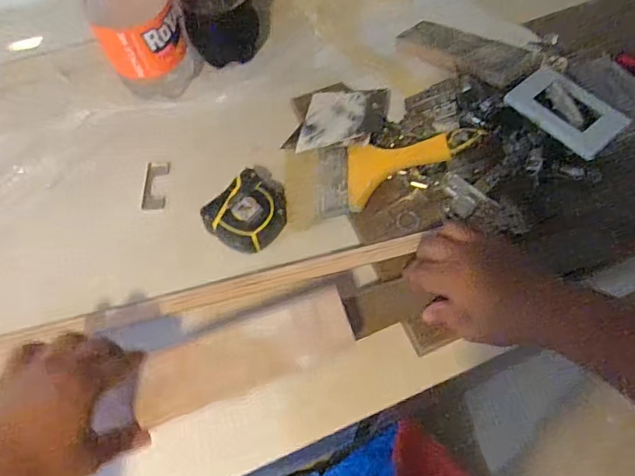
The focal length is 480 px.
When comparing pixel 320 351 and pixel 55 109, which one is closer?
pixel 320 351

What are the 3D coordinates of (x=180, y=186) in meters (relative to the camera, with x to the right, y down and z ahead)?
(-0.161, -0.062, 0.587)

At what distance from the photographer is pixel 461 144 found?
1.518 ft

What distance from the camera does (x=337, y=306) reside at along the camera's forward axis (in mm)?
429

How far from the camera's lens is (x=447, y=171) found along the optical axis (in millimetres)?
520

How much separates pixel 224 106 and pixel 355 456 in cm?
87.8

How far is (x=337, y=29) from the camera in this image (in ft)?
2.230

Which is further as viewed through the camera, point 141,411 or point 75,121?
point 75,121

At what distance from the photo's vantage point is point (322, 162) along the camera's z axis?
21.16 inches

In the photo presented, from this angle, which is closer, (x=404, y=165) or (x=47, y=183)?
(x=404, y=165)

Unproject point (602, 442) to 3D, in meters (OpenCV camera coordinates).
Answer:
(0.692, 0.495, 1.128)

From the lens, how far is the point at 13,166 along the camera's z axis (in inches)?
23.17

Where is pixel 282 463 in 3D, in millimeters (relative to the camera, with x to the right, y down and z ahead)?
(-83, 547, 1189)

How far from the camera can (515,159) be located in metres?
0.532

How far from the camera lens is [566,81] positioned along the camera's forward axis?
1.752 ft

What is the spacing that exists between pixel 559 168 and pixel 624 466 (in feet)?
3.132

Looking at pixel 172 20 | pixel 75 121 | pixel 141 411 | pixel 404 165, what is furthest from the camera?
pixel 75 121

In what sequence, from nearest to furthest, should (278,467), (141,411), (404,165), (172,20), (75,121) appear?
1. (141,411)
2. (404,165)
3. (172,20)
4. (75,121)
5. (278,467)

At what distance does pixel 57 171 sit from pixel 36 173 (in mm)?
23

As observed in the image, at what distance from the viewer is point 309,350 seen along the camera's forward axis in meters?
0.420

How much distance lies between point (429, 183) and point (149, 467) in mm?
392

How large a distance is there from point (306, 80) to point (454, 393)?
37.45 inches

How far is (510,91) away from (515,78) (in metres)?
0.016
